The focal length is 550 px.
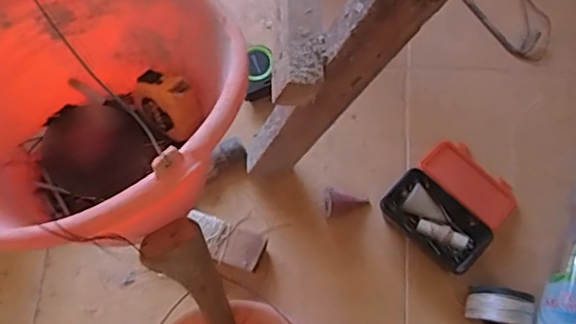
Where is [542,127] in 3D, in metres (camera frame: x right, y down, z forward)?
(0.392, -0.053, 0.809)

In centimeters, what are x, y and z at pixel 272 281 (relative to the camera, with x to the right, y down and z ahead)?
(-1.9, 16.5, 73.9)

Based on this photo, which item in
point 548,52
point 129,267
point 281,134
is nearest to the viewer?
point 281,134

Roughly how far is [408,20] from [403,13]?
0.014 metres

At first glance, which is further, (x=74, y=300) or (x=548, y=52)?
(x=548, y=52)

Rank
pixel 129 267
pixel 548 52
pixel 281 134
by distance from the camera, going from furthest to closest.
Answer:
pixel 548 52
pixel 129 267
pixel 281 134

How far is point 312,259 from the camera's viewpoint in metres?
0.755

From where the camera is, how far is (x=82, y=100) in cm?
55.1

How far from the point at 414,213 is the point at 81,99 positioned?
0.440m

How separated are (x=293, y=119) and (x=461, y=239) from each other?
0.292 metres

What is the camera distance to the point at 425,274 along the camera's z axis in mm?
736

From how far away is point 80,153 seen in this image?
553mm

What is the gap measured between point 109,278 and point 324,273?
0.975 feet

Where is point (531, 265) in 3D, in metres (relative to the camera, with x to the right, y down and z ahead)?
(0.332, 0.140, 0.703)

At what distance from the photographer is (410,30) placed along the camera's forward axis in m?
0.476

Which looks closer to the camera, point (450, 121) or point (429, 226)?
point (429, 226)

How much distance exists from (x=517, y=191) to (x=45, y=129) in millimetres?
615

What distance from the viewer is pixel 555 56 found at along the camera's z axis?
33.39 inches

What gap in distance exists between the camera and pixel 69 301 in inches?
30.30

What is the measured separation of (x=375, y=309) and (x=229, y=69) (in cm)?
43.9

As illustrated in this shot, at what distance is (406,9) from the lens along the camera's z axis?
1.454ft

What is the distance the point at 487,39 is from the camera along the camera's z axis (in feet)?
2.831
